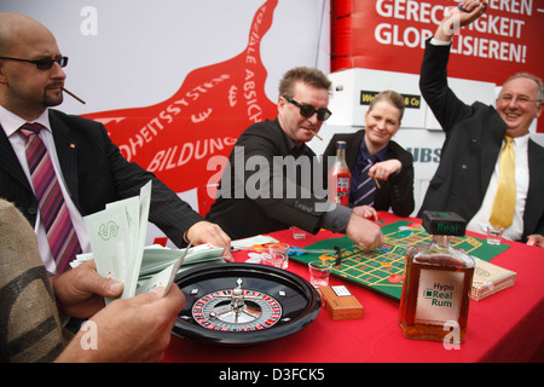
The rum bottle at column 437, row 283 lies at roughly 64.7 centimetres from the camera.
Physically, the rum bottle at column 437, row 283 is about 20.9 centimetres in length.
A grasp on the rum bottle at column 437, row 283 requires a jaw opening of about 11.0 centimetres.
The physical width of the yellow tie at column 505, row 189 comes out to 7.7 centimetres.
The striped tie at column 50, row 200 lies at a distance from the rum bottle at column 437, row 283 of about 101.7 centimetres.
